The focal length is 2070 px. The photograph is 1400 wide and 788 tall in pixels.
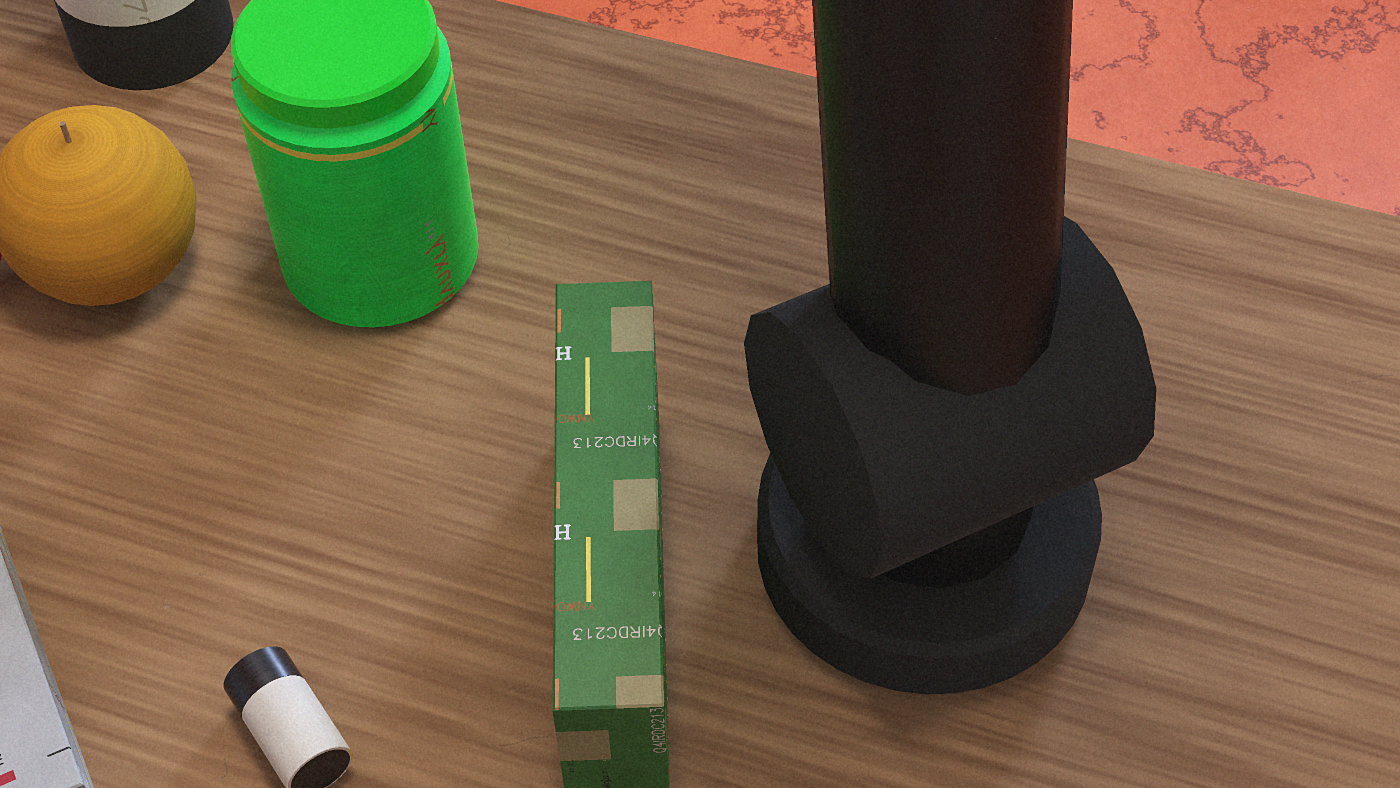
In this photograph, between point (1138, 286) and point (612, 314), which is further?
point (1138, 286)

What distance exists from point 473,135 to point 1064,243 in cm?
33.8

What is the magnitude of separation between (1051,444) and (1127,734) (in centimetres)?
13.5

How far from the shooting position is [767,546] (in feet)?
2.508

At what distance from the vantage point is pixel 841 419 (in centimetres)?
66.0

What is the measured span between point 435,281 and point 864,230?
0.276 meters

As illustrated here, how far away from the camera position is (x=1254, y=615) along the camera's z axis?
78.1 centimetres

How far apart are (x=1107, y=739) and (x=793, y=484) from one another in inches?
5.85

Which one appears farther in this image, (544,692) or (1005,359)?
(544,692)

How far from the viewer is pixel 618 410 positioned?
28.78 inches

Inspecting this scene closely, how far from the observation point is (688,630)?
78.0 centimetres

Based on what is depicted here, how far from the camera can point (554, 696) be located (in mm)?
664

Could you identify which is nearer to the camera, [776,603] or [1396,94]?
[776,603]

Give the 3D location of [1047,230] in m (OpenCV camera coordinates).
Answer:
(0.107, -0.050, 0.636)

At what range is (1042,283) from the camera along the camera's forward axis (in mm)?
650

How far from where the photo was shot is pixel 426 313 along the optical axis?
0.865 m

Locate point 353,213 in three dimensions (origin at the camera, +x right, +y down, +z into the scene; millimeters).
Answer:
(-135, -70, 805)
